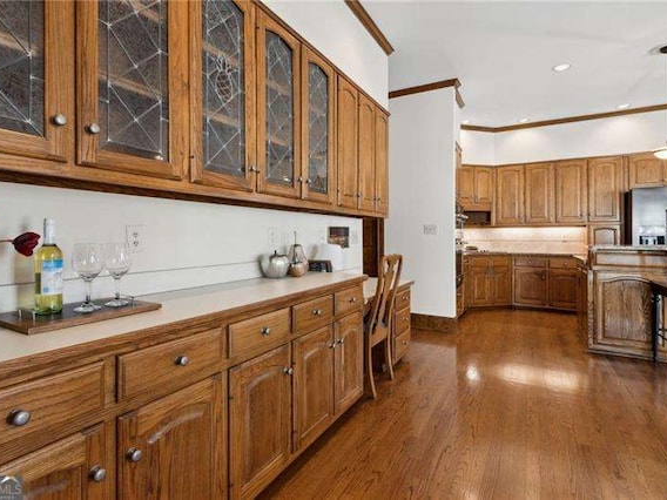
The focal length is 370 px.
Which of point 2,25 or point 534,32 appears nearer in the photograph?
point 2,25

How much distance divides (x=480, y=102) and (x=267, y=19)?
4319 mm

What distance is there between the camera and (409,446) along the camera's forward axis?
6.84 ft

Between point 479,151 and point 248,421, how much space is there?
636 centimetres

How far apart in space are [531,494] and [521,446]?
0.41 metres

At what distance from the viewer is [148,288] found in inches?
66.2

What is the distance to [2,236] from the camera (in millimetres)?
1197

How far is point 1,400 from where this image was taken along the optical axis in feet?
2.48

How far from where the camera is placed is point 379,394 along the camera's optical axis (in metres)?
2.75

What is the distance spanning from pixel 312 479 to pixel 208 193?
56.6 inches

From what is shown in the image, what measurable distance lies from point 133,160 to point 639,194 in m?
6.41

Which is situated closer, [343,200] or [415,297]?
[343,200]

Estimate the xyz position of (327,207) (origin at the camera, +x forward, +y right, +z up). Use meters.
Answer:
(2.60, -0.05, 0.30)

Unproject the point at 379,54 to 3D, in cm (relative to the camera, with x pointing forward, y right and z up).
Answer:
(362, 45, 189)

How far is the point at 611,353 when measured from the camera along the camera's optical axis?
3.65 m

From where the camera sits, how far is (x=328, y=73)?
8.59 feet

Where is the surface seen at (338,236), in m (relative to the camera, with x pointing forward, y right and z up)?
(3.31, 0.04, 0.12)

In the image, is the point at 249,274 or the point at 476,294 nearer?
the point at 249,274

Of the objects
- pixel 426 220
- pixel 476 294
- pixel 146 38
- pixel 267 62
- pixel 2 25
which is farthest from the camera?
pixel 476 294

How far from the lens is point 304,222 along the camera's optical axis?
2.88m

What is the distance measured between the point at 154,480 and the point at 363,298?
1661mm

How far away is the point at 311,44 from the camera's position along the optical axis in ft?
8.03

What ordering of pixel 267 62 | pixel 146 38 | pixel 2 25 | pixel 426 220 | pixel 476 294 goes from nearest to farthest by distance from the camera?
pixel 2 25 → pixel 146 38 → pixel 267 62 → pixel 426 220 → pixel 476 294
